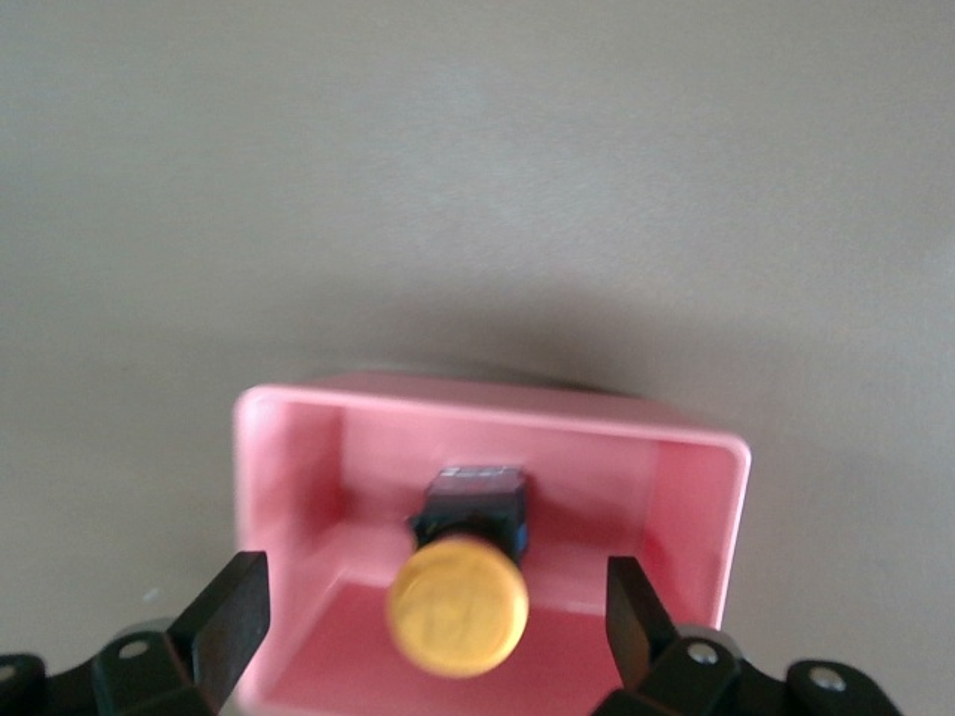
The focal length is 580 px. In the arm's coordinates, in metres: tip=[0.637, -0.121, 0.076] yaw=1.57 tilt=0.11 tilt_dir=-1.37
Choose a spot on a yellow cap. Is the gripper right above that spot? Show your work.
Yellow cap: pixel (458, 604)
Going straight down, the gripper lands at: (443, 570)
Offset right in the picture ≈ 0.004 m
Offset up in the picture ≈ -0.009 m
Picture right, in the arm's axes = (cos(yaw), sin(yaw)) = (cos(1.57), sin(1.57)) = (0.001, 1.000)
Picture up, in the arm's axes = (-sin(yaw), cos(yaw)) = (-1.000, 0.001)
Move = offset right · picture right + offset up · picture up = 0.004 · (0.001, 1.000) + (-0.009) · (-1.000, 0.001) = (0.009, 0.004) m
New position = tip + move = (0.637, -0.121) + (0.009, 0.004) = (0.646, -0.117) m
Length of the move = √(0.009² + 0.004²) = 0.010 m
Lined up (within 0.02 m)? 0.010 < 0.02, so yes
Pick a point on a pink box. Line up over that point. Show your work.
Pink box: pixel (339, 455)
Going straight down, the gripper lands at: (443, 570)
Offset right in the picture ≈ -0.055 m
Offset up in the picture ≈ 0.011 m
Picture right, in the arm's axes = (cos(yaw), sin(yaw)) = (cos(1.57), sin(1.57)) = (0.001, 1.000)
Picture up, in the arm's axes = (-sin(yaw), cos(yaw)) = (-1.000, 0.001)
Move = offset right · picture right + offset up · picture up = -0.055 · (0.001, 1.000) + 0.011 · (-1.000, 0.001) = (-0.011, -0.055) m
New position = tip + move = (0.637, -0.121) + (-0.011, -0.055) = (0.626, -0.176) m
Length of the move = √((-0.011)² + (-0.055)²) = 0.056 m
Lined up already (within 0.02 m)? 0.056 ≥ 0.02, so no
